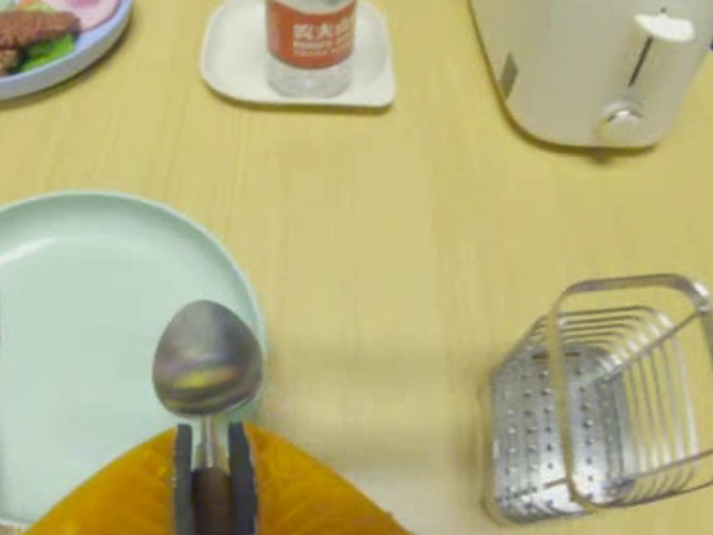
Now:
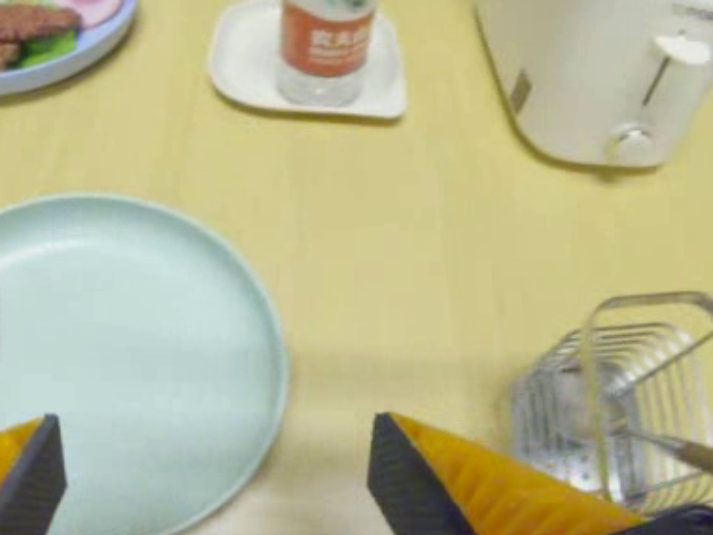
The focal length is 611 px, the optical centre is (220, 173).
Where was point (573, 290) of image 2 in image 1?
[563, 274]
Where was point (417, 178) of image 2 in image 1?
[405, 166]
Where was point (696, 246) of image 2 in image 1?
[692, 225]
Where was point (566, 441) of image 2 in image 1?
[542, 429]
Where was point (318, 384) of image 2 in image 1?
[303, 372]
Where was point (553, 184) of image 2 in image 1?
[544, 167]
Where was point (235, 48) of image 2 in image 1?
[226, 44]
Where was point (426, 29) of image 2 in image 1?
[417, 17]
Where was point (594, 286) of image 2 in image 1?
[582, 269]
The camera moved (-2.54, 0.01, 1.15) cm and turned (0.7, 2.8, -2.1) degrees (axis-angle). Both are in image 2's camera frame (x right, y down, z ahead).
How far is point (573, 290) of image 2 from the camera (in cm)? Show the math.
Same point in image 1: (563, 274)
Lens distortion: too large to triangulate
Depth ≈ 31.5 cm
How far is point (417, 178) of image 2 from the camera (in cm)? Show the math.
Same point in image 1: (405, 166)
Lens distortion: too large to triangulate
Depth ≈ 38.4 cm
